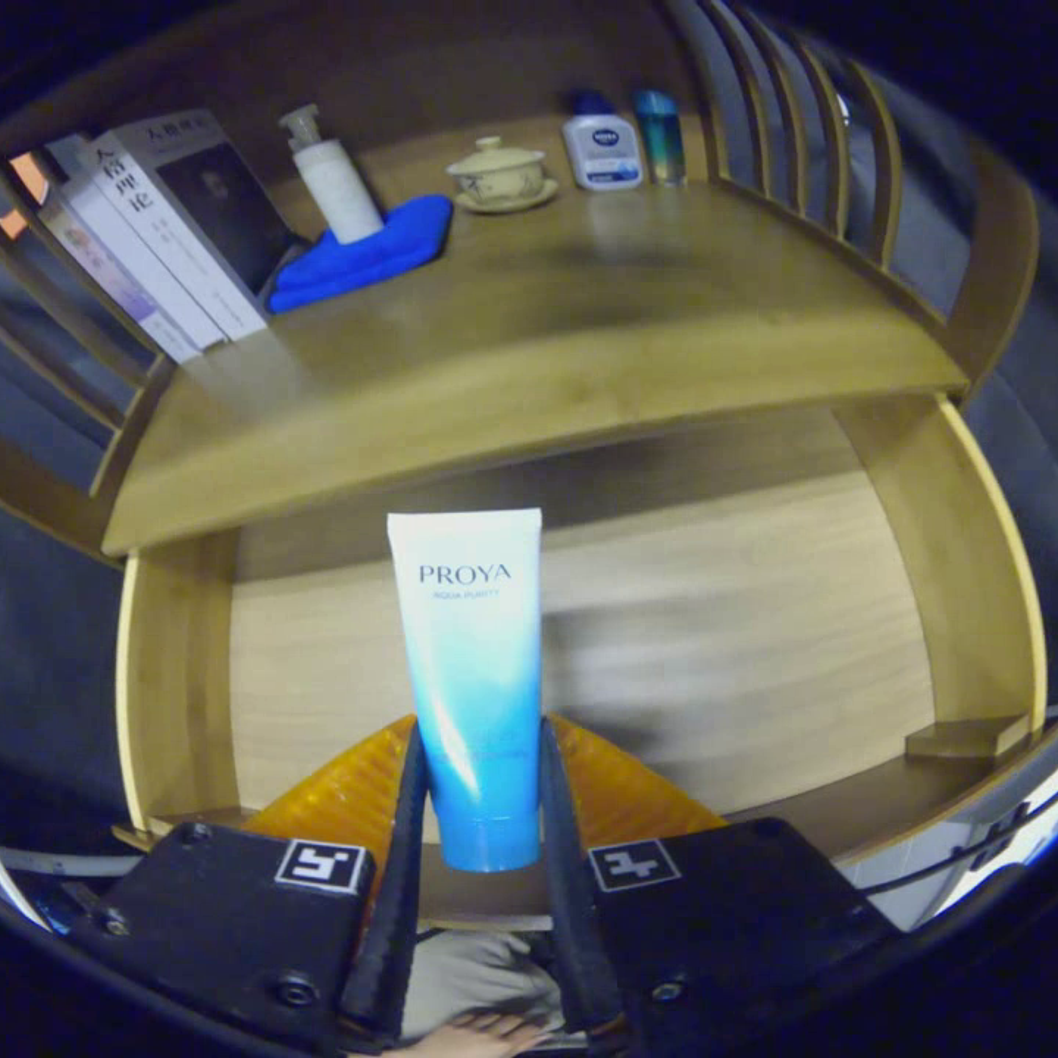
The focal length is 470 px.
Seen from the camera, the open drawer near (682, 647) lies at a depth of 24 cm.
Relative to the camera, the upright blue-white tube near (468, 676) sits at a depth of 11 cm.
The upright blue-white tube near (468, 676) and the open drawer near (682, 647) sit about 17 cm from each other.
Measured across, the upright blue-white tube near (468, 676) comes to 3 cm.
